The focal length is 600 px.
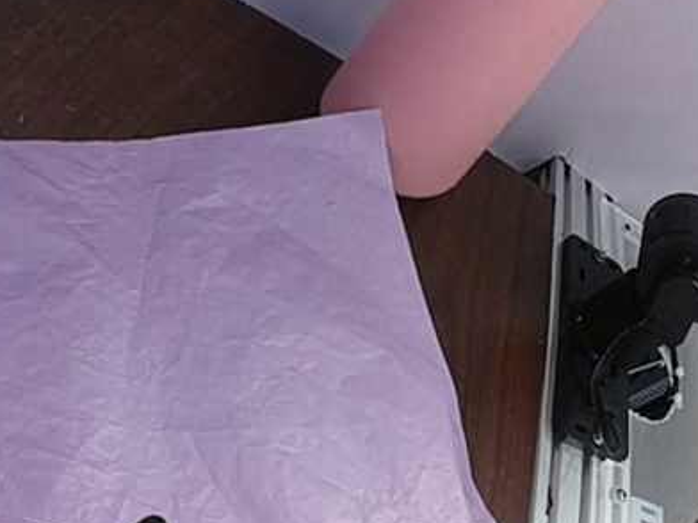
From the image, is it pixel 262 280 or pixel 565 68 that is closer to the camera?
pixel 262 280

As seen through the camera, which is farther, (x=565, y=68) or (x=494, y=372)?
(x=565, y=68)

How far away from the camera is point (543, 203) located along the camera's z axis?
1.701 ft

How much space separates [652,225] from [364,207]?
0.194 metres

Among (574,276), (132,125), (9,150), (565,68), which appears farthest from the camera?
(565,68)

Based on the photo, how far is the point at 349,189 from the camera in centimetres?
37.3

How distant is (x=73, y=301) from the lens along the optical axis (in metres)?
0.283

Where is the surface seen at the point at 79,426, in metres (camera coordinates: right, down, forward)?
(-0.126, 0.075, 0.252)

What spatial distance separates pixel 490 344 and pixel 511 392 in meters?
0.036

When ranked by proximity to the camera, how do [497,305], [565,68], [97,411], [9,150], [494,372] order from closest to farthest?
[97,411]
[9,150]
[494,372]
[497,305]
[565,68]

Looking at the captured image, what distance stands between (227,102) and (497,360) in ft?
0.844

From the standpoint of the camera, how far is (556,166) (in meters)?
0.564

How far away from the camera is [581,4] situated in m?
0.295

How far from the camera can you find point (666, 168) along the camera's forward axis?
1.800 ft

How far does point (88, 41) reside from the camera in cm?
37.6

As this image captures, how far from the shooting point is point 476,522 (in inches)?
11.79

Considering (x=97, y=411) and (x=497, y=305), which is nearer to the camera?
(x=97, y=411)

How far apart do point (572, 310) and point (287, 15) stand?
1.236 ft

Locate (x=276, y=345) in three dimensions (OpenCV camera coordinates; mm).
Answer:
(-38, 44, 313)

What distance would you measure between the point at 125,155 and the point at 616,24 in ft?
1.338

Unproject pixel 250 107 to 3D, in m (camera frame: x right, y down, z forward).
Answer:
(-0.071, -0.108, 0.413)

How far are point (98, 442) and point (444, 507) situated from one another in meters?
0.177

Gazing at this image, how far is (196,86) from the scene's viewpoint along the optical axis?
1.312 feet
